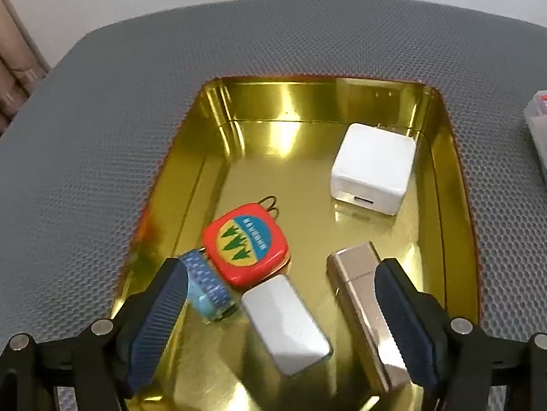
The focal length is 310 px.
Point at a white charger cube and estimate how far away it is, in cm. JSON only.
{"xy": [372, 163], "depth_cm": 19.0}
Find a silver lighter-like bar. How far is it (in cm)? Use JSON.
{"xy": [367, 309], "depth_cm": 14.4}
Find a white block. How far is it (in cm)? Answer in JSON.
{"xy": [286, 324], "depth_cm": 15.5}
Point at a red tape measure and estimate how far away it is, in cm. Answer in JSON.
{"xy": [245, 245], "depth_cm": 17.8}
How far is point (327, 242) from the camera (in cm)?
19.5
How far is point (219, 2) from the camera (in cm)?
42.8
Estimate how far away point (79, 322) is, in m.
0.173
